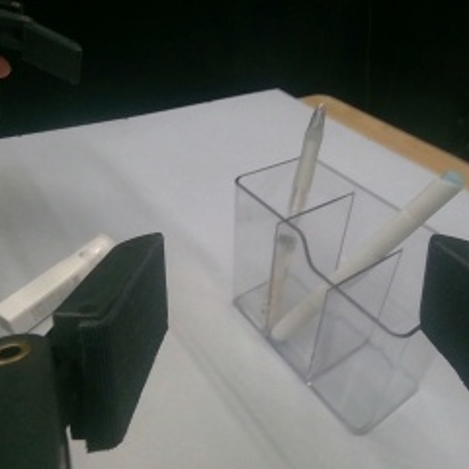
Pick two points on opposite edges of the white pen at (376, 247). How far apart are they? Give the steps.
Physical size ≈ 14.1 cm
Edges: (274, 339), (459, 174)
Size in pixels = √((459 − 274)² + (339 − 174)²) = 248 px
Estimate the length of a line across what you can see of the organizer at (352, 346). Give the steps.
Physical size ≈ 14.3 cm
Edges: (334, 170), (334, 413)
Size in pixels = 413 − 170 = 243 px
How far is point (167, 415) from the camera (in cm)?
23.7
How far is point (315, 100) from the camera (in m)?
0.698
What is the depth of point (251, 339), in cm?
28.4
